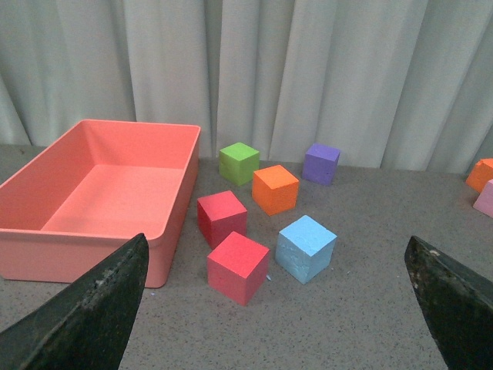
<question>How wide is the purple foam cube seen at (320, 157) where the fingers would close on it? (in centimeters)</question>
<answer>6.6 cm</answer>
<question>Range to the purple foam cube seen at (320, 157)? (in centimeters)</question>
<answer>63.1 cm</answer>
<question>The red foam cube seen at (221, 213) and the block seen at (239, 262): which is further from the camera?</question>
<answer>the red foam cube</answer>
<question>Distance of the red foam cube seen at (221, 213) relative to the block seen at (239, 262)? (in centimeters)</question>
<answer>9.6 cm</answer>
